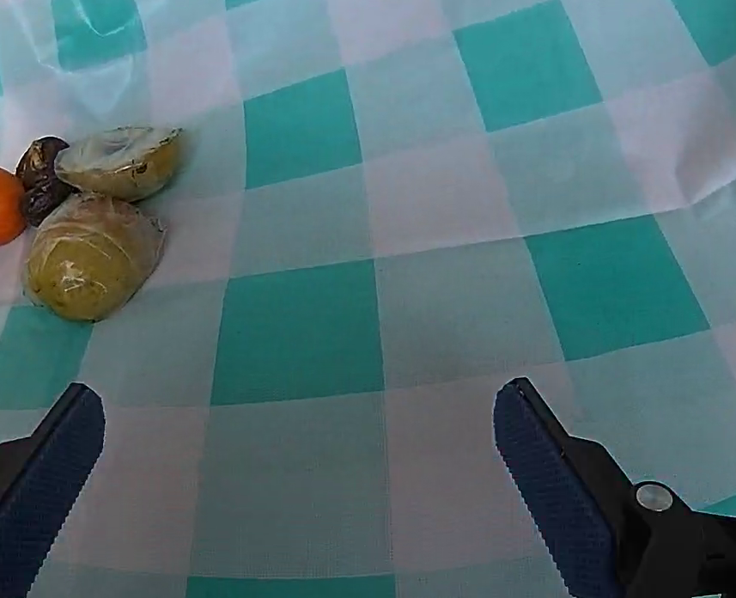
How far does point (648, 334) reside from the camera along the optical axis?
15.7 centimetres

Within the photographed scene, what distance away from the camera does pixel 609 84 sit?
0.671 ft

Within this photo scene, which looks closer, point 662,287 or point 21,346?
point 662,287

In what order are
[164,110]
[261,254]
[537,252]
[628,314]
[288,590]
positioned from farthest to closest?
[164,110] > [261,254] > [537,252] > [628,314] > [288,590]

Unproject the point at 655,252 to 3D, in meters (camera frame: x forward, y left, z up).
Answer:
(0.176, -0.108, 0.015)

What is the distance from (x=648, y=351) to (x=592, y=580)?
0.10 metres

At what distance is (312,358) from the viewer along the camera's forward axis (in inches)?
6.75

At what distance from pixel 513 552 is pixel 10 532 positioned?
0.11 metres

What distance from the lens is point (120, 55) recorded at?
264 millimetres

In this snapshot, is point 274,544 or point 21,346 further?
point 21,346

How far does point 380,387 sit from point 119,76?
0.24 meters

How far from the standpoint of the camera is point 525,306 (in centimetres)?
17.2

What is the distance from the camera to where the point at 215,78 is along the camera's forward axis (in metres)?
0.26

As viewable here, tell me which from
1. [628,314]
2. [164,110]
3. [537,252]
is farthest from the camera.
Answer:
[164,110]

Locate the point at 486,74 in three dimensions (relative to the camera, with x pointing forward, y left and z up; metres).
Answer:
(0.222, -0.056, 0.101)

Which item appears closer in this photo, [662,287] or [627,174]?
[662,287]

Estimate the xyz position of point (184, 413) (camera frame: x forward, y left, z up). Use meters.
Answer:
(0.163, 0.059, -0.039)

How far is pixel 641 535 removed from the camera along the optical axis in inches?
2.67

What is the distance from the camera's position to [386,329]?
0.573 ft

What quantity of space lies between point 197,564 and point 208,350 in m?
0.08

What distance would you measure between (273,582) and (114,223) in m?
0.15

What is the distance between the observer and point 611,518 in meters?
0.07

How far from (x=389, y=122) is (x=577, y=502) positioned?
0.19 m
